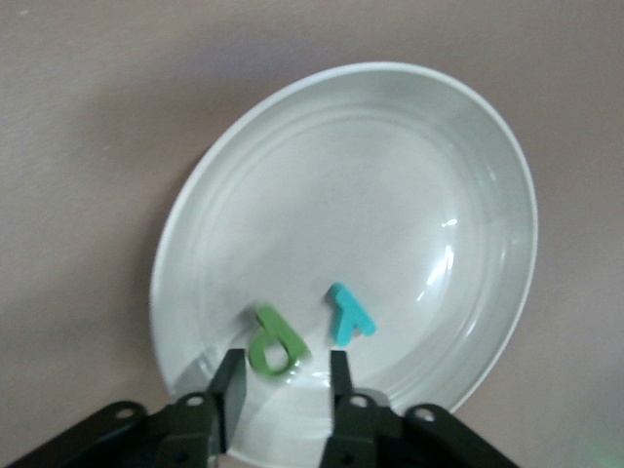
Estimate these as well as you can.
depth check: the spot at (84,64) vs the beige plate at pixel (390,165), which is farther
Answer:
the beige plate at pixel (390,165)
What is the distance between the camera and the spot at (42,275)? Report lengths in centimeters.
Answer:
about 14.7 centimeters
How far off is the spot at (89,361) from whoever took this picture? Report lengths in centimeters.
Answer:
about 16.2 centimeters
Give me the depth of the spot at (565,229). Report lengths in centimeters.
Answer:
about 25.1 centimeters
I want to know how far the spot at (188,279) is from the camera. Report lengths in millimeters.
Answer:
about 152 millimeters
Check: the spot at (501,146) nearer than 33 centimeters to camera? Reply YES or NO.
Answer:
YES
